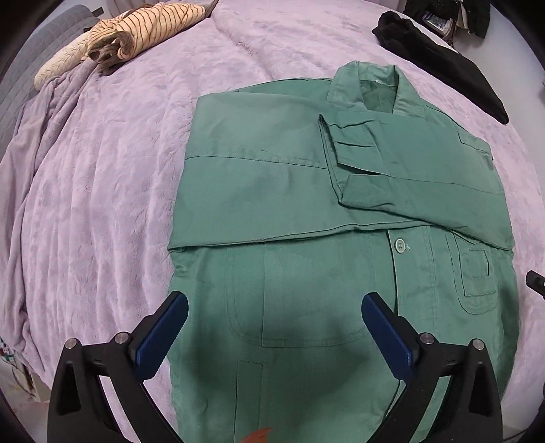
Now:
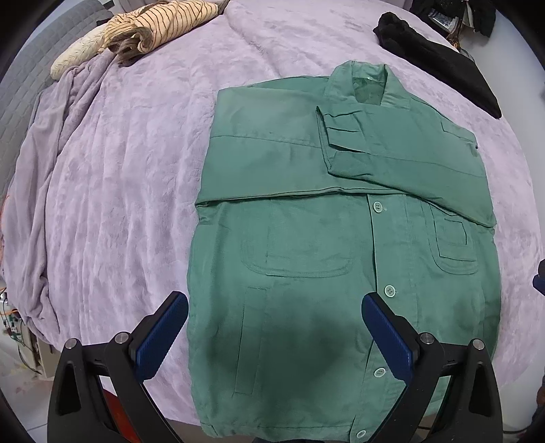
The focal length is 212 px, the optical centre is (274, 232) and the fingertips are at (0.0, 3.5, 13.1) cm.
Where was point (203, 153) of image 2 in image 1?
[176, 179]
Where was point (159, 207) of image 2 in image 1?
[127, 250]
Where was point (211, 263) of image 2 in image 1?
[191, 330]
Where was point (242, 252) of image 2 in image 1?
[229, 316]
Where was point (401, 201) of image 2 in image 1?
[425, 234]
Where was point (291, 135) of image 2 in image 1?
[288, 152]
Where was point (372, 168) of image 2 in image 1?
[392, 195]
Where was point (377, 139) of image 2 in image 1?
[395, 157]
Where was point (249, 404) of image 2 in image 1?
out of view
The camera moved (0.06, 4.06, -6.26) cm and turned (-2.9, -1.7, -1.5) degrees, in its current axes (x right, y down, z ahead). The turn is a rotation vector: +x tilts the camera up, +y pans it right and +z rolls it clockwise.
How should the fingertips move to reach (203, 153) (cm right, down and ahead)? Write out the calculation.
Match in image 1: (176, 179)
Lens distortion: noticeable, but triangulation still works here
Without the rotation = (176, 179) rotated by (2.9, 1.7, 1.5) degrees = (184, 166)
Parallax in x = 184 - 203 = -19 px
Pixels from centre = 184 - 274 = -90 px
Depth = (focal length * move right - pixels from centre * move ahead) / parallax = (212 * 0.06 - (-90) * (-6.26)) / (-19) = (12.72 - 563.4) / (-19) = -550.68 / (-19) = 29.0 cm
Right of the camera: about -10.7 cm
Down from the camera: about -11.8 cm
Offset = (right, down, depth) - fingertips = (-10.7, -11.8, 29.0) - (0.0, 3.5, 13.1) = (-10.7, -15.3, 15.9) cm
Between the fingers? no
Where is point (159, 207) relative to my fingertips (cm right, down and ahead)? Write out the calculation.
Match in image 1: (127, 250)
Lens distortion: too large to triangulate
Estimated depth: about 26.8 cm
Right of the camera: about -16.4 cm
Down from the camera: about -3.5 cm
Offset = (right, down, depth) - fingertips = (-16.4, -3.5, 26.8) - (0.0, 3.5, 13.1) = (-16.4, -7.0, 13.7) cm
Between the fingers? no
